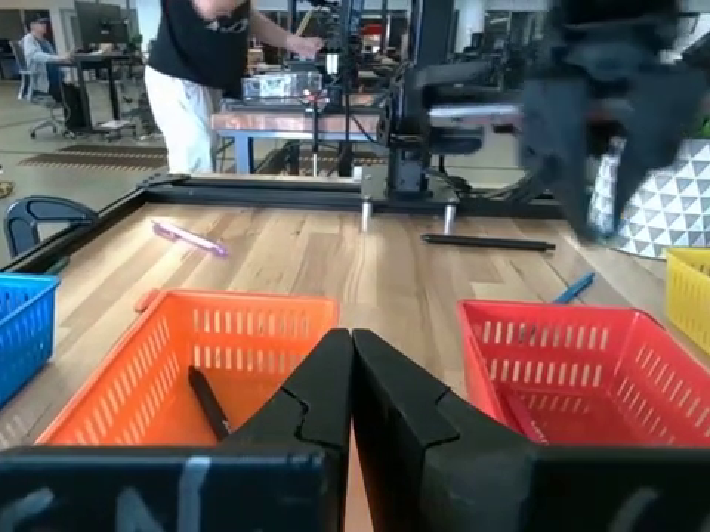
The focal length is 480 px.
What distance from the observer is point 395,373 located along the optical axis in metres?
0.08

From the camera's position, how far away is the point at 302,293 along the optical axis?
1.397 ft

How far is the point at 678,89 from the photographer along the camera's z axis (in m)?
0.23

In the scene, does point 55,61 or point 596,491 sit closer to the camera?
point 596,491

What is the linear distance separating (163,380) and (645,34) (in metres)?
0.31

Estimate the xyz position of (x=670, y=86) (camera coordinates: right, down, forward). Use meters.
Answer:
(0.146, -0.083, 0.234)

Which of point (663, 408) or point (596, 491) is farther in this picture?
point (663, 408)

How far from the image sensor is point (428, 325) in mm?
385

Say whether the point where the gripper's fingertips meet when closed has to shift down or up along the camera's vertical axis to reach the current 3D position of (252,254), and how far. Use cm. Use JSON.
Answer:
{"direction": "up", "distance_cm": 3.2}

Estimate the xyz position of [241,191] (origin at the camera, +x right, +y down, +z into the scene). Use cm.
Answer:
(-15.9, -10.5, 66.2)

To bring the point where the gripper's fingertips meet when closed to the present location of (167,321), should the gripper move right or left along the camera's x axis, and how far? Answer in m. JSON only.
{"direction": "left", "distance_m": 0.116}

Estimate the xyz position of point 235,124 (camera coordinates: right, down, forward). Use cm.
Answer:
(-40.4, -47.8, 159.5)

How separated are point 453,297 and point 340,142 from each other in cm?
123.4

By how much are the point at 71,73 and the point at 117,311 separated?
5.61 meters

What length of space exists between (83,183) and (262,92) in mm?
2398

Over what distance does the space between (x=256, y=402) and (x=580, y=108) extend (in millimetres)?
237

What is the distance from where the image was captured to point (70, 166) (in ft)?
13.03

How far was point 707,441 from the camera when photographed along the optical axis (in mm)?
236

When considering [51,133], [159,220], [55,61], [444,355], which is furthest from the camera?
[51,133]

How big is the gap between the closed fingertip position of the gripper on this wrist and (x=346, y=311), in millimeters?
292

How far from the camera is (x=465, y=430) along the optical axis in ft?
0.21

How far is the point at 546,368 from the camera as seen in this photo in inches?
12.09

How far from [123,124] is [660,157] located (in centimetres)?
567.5

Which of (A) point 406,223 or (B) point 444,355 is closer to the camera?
(B) point 444,355

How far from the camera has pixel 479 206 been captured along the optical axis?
2.113 ft

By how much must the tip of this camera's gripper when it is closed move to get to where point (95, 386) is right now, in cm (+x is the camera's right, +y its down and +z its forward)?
(-12.1, 3.6, 10.2)

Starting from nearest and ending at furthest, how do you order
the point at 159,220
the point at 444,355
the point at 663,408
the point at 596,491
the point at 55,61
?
1. the point at 596,491
2. the point at 663,408
3. the point at 444,355
4. the point at 159,220
5. the point at 55,61
